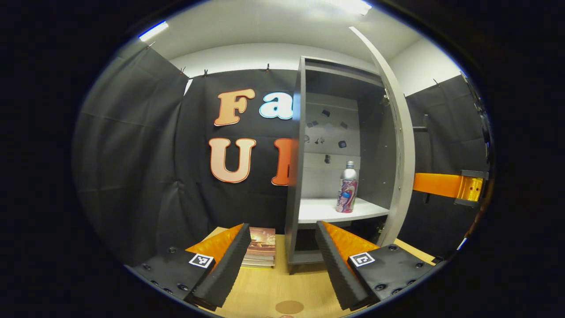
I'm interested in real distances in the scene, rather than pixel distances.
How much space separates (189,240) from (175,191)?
19.17 inches

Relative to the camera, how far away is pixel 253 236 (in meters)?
0.605

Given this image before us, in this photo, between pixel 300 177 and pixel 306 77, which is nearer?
pixel 300 177

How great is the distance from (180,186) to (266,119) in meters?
0.839

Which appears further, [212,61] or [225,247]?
[212,61]

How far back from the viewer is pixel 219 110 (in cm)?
90.5

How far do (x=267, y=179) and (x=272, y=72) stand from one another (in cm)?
95.0

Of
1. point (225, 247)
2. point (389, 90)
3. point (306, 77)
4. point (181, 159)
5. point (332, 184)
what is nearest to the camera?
point (225, 247)

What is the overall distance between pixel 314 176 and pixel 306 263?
45.6 centimetres

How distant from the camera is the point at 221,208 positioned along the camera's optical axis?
86.9cm

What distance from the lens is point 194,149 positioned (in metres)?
0.886

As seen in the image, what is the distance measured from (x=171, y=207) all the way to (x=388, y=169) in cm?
130.6

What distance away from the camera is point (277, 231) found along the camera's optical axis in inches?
33.40

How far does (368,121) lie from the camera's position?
0.590 m

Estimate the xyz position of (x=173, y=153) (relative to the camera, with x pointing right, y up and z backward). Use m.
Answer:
(-0.813, 0.059, -0.845)

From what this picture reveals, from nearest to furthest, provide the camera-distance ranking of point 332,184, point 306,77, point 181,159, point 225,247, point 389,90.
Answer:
point 225,247 → point 389,90 → point 306,77 → point 332,184 → point 181,159

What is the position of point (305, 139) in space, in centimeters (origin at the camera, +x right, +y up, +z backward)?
(12.2, 12.0, -68.0)

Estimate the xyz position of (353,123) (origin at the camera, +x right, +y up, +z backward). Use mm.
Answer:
(403, 237, -680)

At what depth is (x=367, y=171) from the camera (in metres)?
0.604

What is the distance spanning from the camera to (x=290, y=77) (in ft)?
3.054

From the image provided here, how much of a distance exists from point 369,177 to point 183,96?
1.511m

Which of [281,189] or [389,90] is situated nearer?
[389,90]

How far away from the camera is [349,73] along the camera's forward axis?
409 mm
